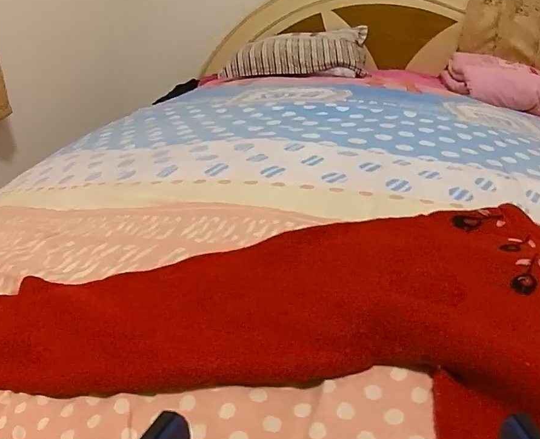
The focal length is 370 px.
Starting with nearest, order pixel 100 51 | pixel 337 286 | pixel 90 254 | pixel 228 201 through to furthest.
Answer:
1. pixel 337 286
2. pixel 90 254
3. pixel 228 201
4. pixel 100 51

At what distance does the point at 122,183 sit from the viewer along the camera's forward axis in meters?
0.474

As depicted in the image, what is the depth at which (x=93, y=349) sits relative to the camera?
204 millimetres

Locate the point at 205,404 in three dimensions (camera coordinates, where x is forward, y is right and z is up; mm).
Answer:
(170, -36, -91)

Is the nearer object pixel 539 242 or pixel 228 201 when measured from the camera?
pixel 539 242

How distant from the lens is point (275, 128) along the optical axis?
0.645m

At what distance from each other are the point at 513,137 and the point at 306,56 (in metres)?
0.980

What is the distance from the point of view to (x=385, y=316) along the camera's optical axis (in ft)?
0.636

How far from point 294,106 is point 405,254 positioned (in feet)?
2.120

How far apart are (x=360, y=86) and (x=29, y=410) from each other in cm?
119.6

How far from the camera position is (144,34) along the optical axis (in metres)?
1.923

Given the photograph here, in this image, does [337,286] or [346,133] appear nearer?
[337,286]

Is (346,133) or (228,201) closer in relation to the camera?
(228,201)

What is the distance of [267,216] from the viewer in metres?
0.346

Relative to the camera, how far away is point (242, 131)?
2.089ft

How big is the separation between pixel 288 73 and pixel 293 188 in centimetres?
118.7

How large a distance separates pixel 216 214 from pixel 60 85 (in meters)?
1.681

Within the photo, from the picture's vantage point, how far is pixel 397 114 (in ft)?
2.458

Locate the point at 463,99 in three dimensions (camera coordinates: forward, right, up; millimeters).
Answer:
(1041, 592, 424)

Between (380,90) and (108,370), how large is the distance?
3.619 feet

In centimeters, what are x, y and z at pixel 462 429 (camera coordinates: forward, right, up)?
(13.1, 8.7, -9.4)

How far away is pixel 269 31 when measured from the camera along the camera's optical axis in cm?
168.7

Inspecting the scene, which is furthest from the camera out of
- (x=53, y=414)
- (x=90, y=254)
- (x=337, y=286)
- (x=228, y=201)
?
(x=228, y=201)
